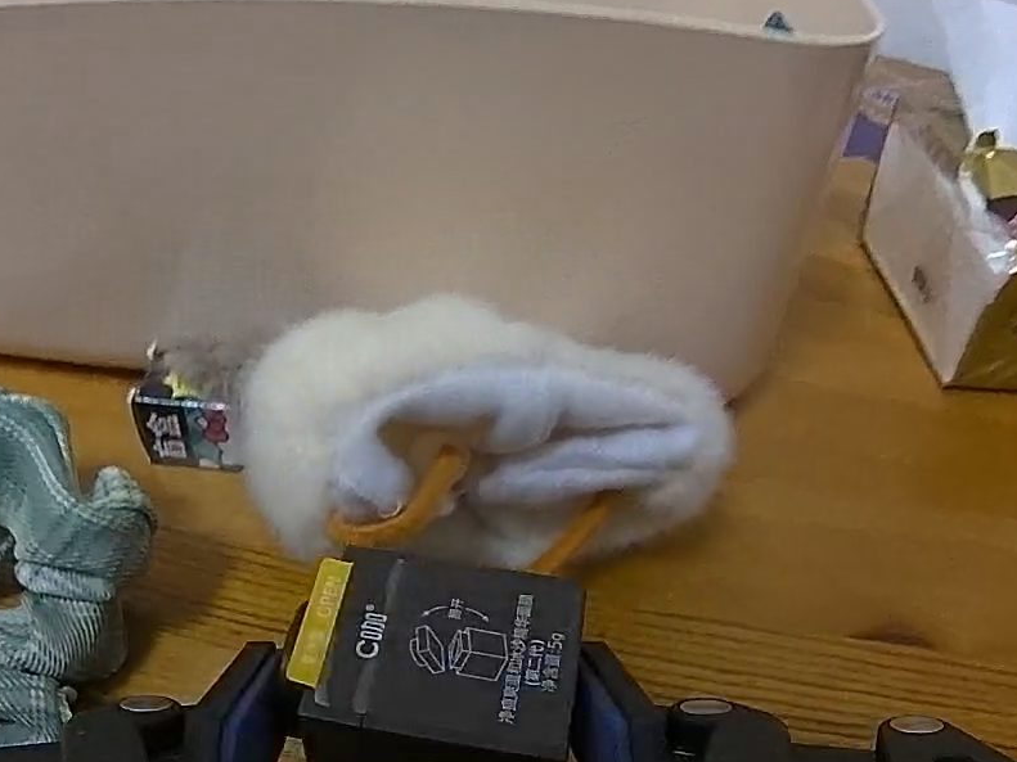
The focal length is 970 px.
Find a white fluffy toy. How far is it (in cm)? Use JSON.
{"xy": [455, 429], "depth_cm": 17.4}
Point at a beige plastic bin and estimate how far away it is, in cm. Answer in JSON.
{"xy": [120, 111], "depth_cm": 19.6}
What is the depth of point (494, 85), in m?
0.18
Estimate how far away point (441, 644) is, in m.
0.12
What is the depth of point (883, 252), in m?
0.33
